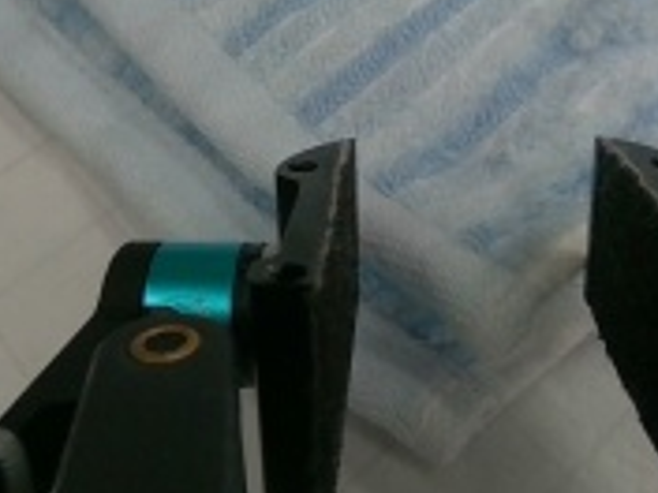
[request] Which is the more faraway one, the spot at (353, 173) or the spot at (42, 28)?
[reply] spot at (42, 28)
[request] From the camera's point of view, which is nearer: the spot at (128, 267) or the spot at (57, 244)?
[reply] spot at (128, 267)
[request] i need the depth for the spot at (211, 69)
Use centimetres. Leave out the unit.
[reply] 14.5
